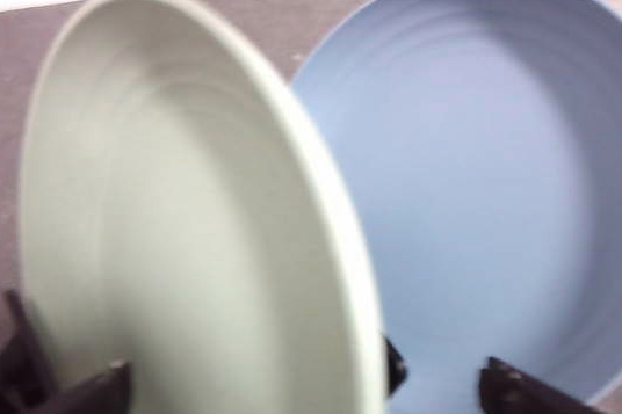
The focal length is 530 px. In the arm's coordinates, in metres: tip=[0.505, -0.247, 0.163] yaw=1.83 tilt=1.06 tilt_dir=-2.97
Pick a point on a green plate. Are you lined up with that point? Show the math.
Green plate: pixel (196, 293)
Where the gripper would land, going straight down: (300, 400)
Gap right in the image ≈ -0.035 m
Gap up in the image ≈ 0.053 m
Image right, in the arm's axes = (cos(yaw), sin(yaw)) = (cos(1.83), sin(1.83)) = (-0.256, 0.967)
Image up, in the arm's axes = (-sin(yaw), cos(yaw)) = (-0.967, -0.256)
Move = gap right * image right + gap up * image up = -0.035 * (-0.256, 0.967) + 0.053 * (-0.967, -0.256) = (-0.042, -0.047) m
New position = tip + move = (0.505, -0.247) + (-0.042, -0.047) = (0.463, -0.294) m
Length of the move = sqrt((-0.042)^2 + (-0.047)^2) = 0.063 m
Lined up (within 0.02 m)? 0.063 >= 0.02, so no
